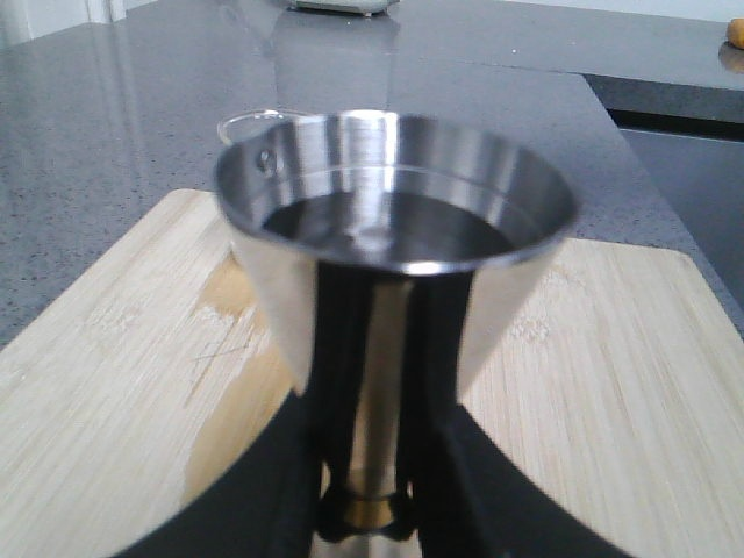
Work out how much the end effector should move sideways and vertically to point at the jigger at (393, 235). Give it in inches.
Answer:
right: 0.2 in and up: 1.6 in
Quick one: depth of the jigger at (393, 235)? Give it in inches.
Answer:
4.0 in
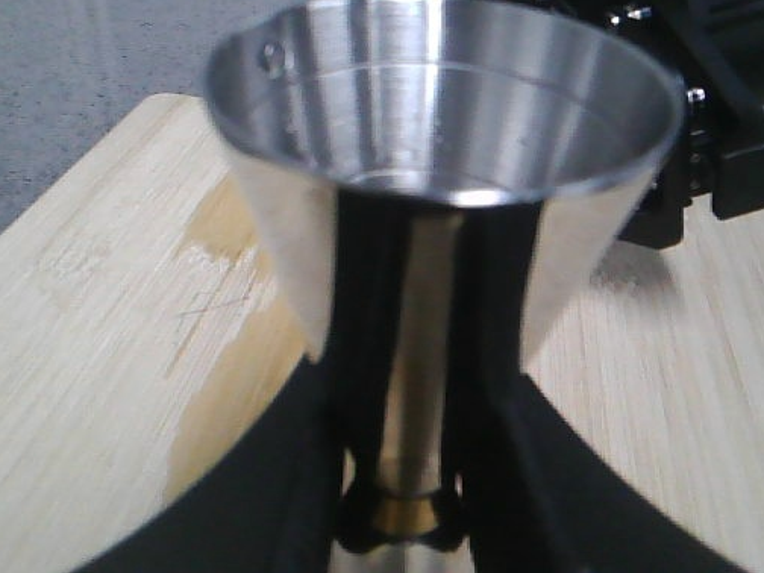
Work out how much the end effector should move sideways and vertically to point at the jigger at (441, 156). Give it in inches.
Answer:
right: 0.2 in and up: 1.5 in
Quick one: depth of the jigger at (441, 156)? Give it in inches.
Answer:
4.2 in
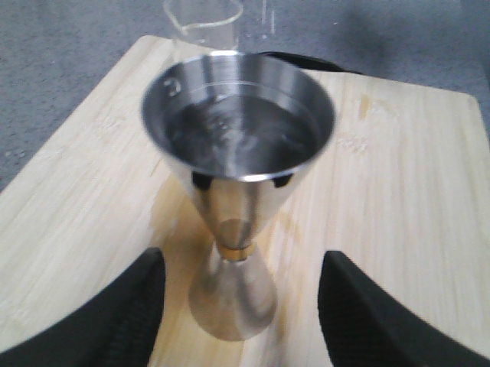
Work out how much the end effector should move sideways and vertically to point at the jigger at (239, 122). Give it in inches.
Answer:
left: 0.0 in and up: 1.8 in
Quick one: depth of the jigger at (239, 122)? Give it in inches.
Answer:
4.2 in
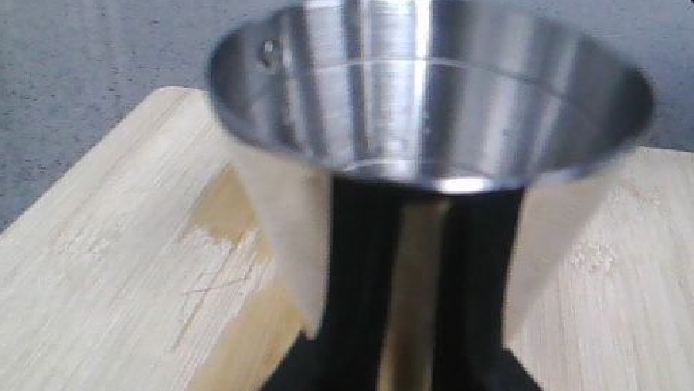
Work out how much the end effector should move sideways and vertically to point at the jigger at (425, 143). Give it in inches.
Answer:
right: 0.2 in and up: 1.5 in
Quick one: depth of the jigger at (425, 143)? Give it in inches.
Answer:
4.1 in
